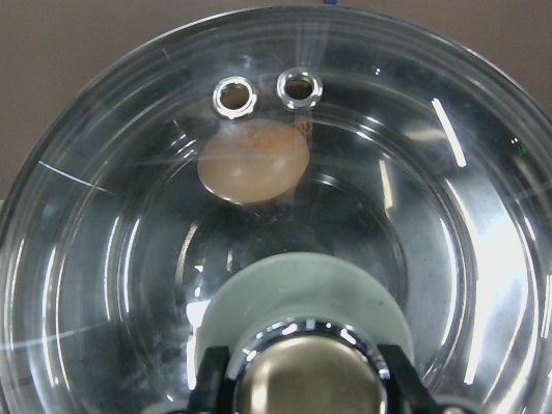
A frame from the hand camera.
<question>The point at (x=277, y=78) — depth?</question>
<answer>It's about 22.1 cm away.</answer>
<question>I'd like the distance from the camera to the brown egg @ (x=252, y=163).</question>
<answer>Looks like 25.8 cm.</answer>
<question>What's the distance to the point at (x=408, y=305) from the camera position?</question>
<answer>About 23.9 cm from the camera.</answer>
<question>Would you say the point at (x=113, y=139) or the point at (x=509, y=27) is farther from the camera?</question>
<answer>Looks like the point at (x=509, y=27).</answer>
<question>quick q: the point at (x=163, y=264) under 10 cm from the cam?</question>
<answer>No.</answer>
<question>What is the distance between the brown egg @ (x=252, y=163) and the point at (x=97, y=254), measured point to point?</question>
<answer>Straight line: 9.3 cm.</answer>
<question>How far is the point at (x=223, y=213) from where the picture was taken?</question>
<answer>About 27.8 cm from the camera.</answer>
